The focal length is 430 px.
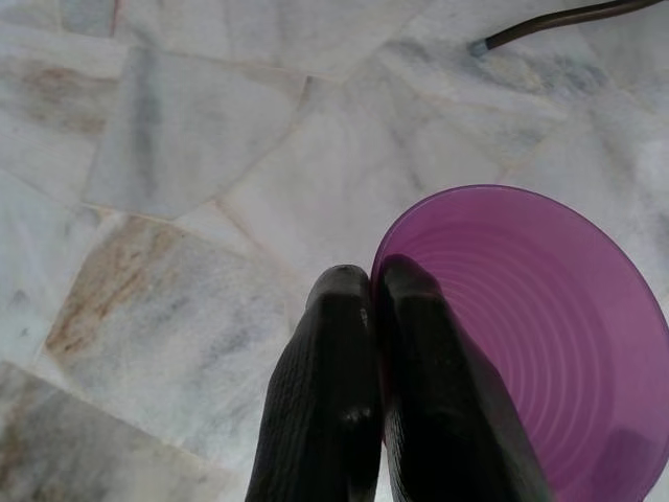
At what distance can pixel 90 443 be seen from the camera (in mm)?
707

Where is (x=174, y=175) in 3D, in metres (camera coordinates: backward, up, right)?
(-0.781, 0.142, -0.304)

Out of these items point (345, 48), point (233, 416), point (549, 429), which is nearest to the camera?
point (549, 429)

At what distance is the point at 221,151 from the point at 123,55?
296mm

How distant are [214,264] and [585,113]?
27.85 inches

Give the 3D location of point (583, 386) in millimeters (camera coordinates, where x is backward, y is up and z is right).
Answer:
(-112, -35, 65)

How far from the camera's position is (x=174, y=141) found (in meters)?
0.797

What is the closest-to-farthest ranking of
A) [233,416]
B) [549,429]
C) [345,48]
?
[549,429] < [233,416] < [345,48]

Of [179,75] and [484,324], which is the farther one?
[179,75]

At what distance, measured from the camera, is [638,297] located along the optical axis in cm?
10.9

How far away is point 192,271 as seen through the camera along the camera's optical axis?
2.434ft

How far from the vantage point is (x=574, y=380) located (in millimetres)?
114

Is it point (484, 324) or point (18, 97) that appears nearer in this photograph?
point (484, 324)

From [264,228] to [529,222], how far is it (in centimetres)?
65.3

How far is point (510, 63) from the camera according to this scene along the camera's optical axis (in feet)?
2.547

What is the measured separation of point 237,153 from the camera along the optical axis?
78.1 cm

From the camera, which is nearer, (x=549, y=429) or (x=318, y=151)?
(x=549, y=429)

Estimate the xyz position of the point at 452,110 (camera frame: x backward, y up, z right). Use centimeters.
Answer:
(-76.3, 25.5, 20.3)

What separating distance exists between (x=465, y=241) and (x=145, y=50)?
0.916m

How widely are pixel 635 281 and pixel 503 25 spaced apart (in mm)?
843

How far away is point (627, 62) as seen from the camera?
0.773 metres

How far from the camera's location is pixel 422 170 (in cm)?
74.5

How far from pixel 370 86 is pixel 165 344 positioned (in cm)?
58.8
